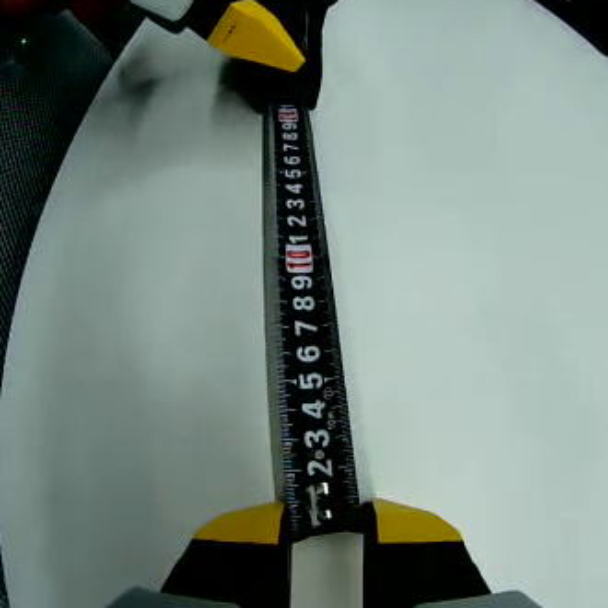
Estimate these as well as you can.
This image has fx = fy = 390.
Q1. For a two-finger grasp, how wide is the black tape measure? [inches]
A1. 1.0 inches.

